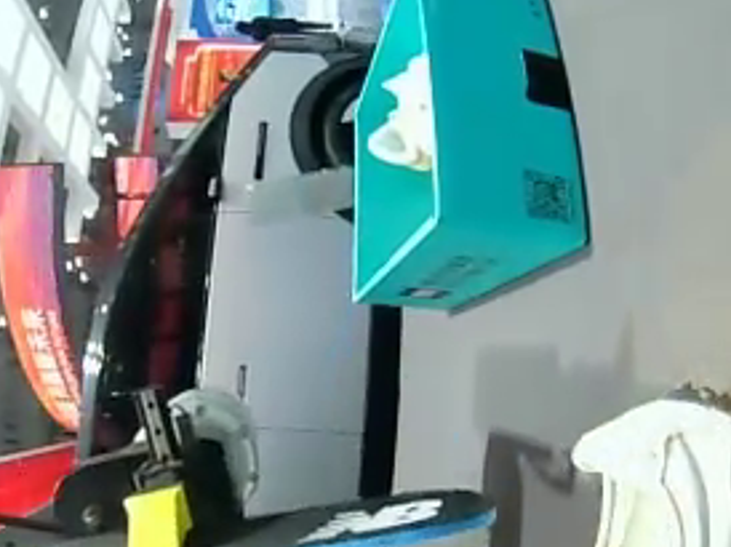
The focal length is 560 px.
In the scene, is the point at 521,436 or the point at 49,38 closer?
the point at 521,436

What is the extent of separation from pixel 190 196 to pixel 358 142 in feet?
6.92

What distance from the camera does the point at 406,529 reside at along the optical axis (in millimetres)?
188

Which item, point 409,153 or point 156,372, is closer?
point 409,153

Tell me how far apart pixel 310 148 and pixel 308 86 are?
36.8 centimetres

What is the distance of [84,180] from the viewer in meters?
6.23

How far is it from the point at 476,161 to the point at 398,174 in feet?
1.30

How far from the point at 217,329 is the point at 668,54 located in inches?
98.40

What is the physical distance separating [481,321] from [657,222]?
0.34 meters

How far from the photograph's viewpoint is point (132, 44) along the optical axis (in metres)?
6.82

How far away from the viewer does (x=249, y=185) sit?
2.82m

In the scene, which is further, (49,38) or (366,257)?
(49,38)

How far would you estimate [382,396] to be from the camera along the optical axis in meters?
2.75

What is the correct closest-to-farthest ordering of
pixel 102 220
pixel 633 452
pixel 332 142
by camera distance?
pixel 633 452 → pixel 332 142 → pixel 102 220

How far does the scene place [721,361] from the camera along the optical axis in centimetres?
29.2

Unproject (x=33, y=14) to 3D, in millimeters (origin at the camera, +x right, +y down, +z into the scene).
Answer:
(-4203, -3737, 6153)

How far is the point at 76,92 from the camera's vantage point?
652.0 centimetres

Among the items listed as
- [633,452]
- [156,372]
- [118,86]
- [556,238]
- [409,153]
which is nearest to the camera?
[633,452]

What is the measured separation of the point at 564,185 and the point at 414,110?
0.24m

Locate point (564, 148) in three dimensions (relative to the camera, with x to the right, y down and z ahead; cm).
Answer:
(17.7, -11.4, 47.3)

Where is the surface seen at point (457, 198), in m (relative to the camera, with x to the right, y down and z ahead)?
(0.072, -0.059, 0.436)

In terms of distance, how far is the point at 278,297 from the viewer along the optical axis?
2.73 meters

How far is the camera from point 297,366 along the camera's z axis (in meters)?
2.68
